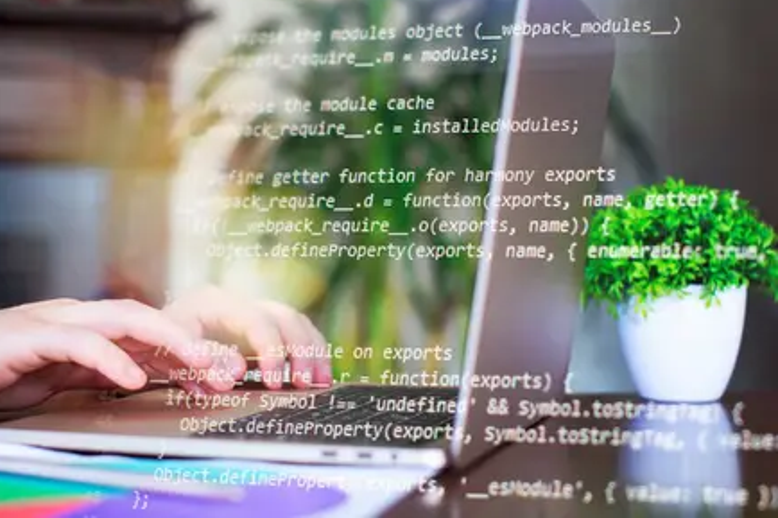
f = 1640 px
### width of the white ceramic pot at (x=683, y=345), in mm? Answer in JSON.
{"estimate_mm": 76}

